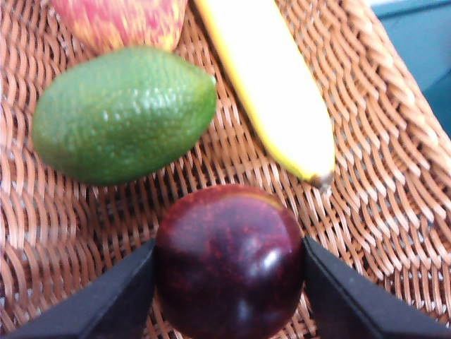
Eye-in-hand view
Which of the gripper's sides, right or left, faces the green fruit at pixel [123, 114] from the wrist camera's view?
left
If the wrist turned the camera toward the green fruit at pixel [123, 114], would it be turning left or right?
left
